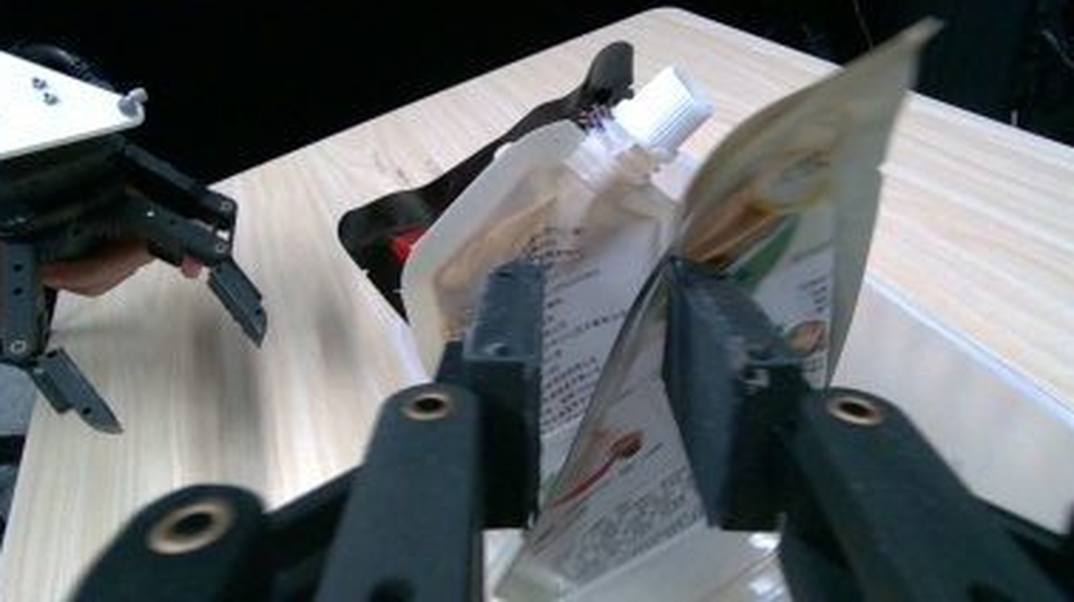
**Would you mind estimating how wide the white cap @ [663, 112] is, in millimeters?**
19 millimeters

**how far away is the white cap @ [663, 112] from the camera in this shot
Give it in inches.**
6 inches

